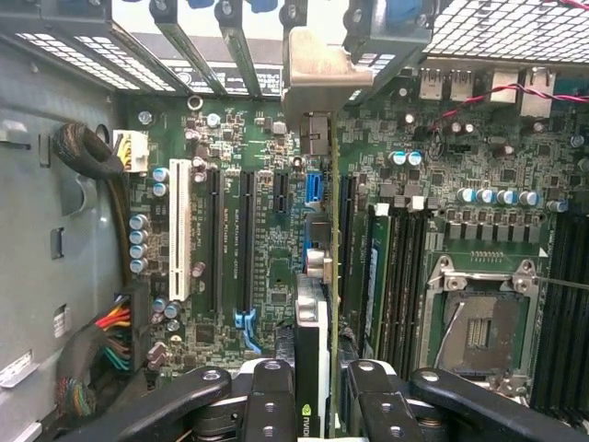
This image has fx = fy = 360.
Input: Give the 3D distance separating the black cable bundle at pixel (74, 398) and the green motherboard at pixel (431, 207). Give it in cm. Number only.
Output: 21.1
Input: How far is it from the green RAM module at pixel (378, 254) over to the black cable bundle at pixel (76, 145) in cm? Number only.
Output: 16.4
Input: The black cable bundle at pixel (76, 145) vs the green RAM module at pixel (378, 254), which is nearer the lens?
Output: black cable bundle
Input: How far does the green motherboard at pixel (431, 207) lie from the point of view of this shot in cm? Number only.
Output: 21.2
